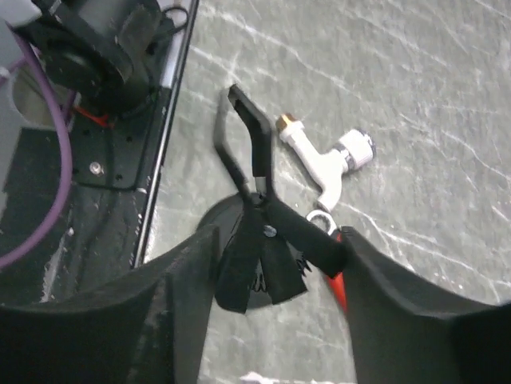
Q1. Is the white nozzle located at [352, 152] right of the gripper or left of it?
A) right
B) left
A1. A

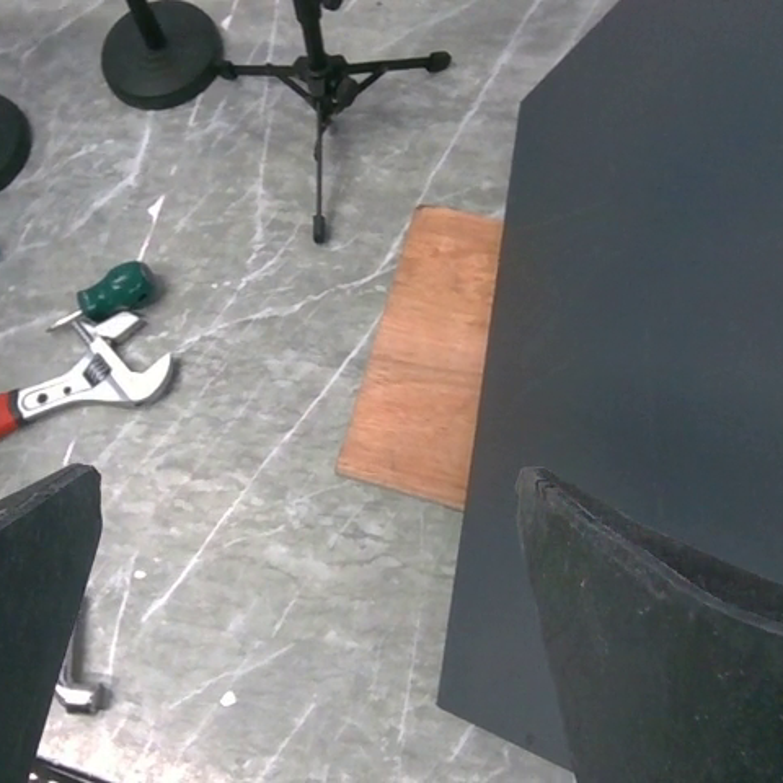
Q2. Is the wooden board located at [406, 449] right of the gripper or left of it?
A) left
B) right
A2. B

